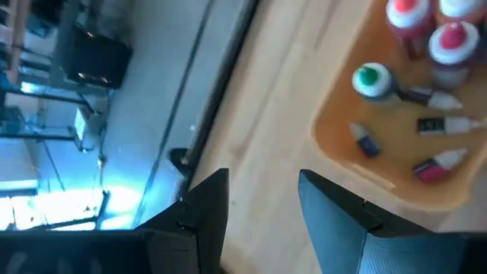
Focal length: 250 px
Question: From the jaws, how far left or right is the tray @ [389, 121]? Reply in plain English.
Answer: The side offset from the fingertips to the tray @ [389, 121] works out to 16.0 centimetres right.

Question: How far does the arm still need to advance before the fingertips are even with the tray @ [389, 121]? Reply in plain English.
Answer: To be level with the tray @ [389, 121], the gripper must still advance 18.3 centimetres.

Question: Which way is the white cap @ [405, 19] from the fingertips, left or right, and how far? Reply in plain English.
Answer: Lining my fingers up with the white cap @ [405, 19] takes a sideways move of 12.2 centimetres right.

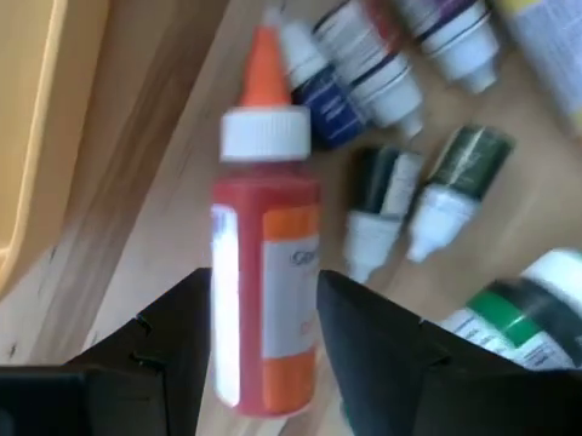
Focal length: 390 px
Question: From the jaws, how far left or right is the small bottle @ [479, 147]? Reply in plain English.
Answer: The side offset from the fingertips to the small bottle @ [479, 147] works out to 6.9 centimetres right.

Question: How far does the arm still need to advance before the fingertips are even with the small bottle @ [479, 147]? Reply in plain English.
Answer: To be level with the small bottle @ [479, 147], the gripper must still advance 3.0 centimetres.

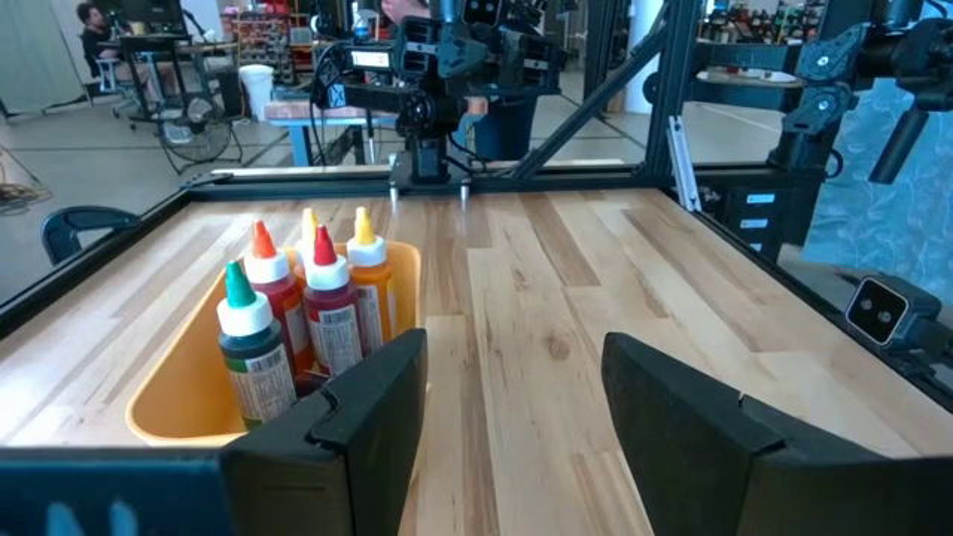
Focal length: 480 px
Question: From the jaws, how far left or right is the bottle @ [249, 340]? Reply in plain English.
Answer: The side offset from the fingertips to the bottle @ [249, 340] works out to 14.0 centimetres left.

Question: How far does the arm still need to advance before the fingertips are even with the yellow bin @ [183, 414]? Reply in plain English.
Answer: To be level with the yellow bin @ [183, 414], the gripper must still advance 12.5 centimetres.

